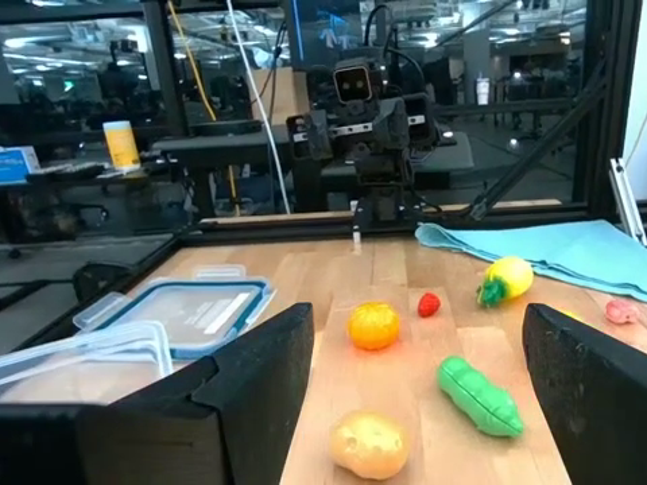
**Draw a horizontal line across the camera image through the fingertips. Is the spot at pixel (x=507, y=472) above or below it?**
below

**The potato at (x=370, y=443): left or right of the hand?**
left

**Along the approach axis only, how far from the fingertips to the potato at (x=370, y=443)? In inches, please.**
4.8

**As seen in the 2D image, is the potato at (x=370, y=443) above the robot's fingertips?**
no

